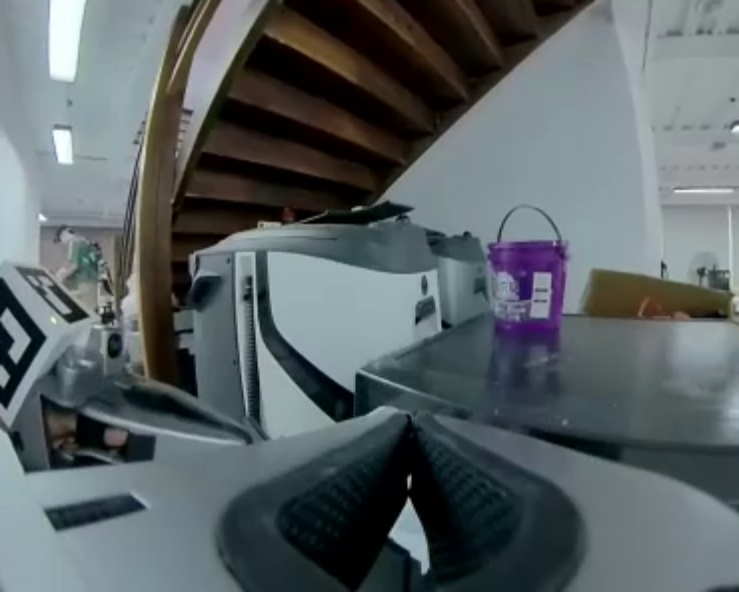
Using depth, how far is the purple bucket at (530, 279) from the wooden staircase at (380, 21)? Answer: 1.166 metres
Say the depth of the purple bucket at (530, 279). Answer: 0.492 metres
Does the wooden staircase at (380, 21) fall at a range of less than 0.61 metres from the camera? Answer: no
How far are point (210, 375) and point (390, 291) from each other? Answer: 0.580 metres
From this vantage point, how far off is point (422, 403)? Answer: 0.302 metres
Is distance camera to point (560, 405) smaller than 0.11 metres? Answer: no
